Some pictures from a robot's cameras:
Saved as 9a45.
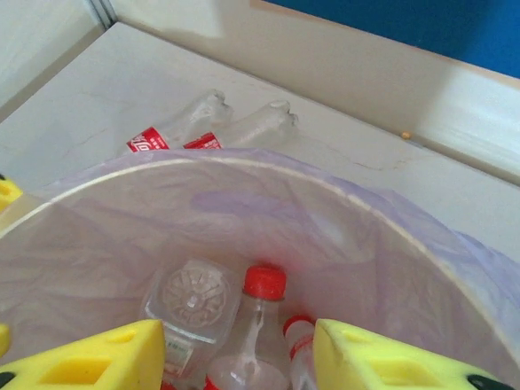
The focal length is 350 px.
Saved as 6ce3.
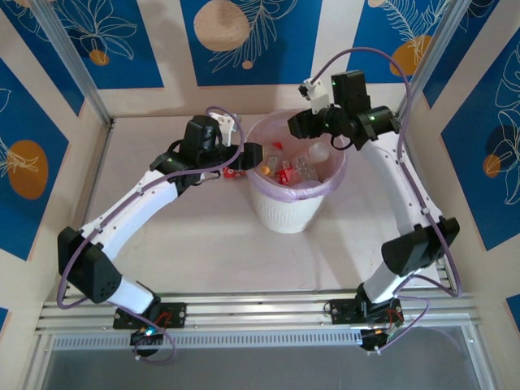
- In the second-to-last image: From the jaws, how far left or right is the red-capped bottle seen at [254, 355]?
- 1.2 cm to the right, approximately.
